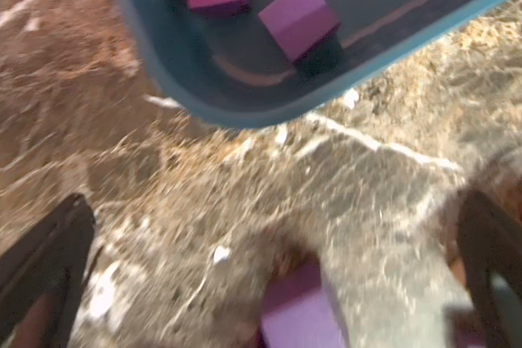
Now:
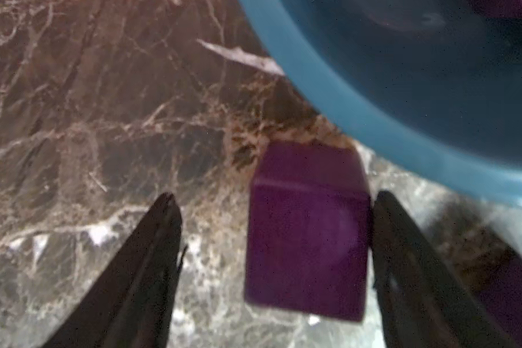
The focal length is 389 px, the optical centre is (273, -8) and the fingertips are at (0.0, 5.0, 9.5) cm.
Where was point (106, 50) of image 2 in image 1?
[90, 108]
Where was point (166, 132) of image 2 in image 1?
[127, 153]
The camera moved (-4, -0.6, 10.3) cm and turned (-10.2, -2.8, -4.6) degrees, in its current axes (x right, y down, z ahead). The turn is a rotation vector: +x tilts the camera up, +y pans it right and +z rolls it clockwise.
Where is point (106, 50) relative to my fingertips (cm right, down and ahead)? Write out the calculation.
Same point in image 1: (90, 108)
Lens distortion: small, but non-square pixels can throw off triangulation
Depth: about 13.2 cm
Right of the camera = (x - centre x) * depth / focal length = (106 - 273) * 13.2 / 389 = -5.7 cm
Down from the camera = (y - centre y) * depth / focal length = (50 - (-8)) * 13.2 / 389 = 2.0 cm
From the fingertips = (right, down, depth) - fingertips = (-5.7, 2.0, 13.2) - (0.0, 5.0, 9.5) = (-5.7, -3.0, 3.7) cm
Between the fingers? no
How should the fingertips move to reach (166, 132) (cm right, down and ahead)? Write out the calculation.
Same point in image 1: (127, 153)
Lens distortion: small, but non-square pixels can throw off triangulation
Depth: about 12.8 cm
Right of the camera: about -3.5 cm
Down from the camera: about 4.3 cm
From the fingertips = (right, down, depth) - fingertips = (-3.5, 4.3, 12.8) - (0.0, 5.0, 9.5) = (-3.5, -0.7, 3.3) cm
Between the fingers? no
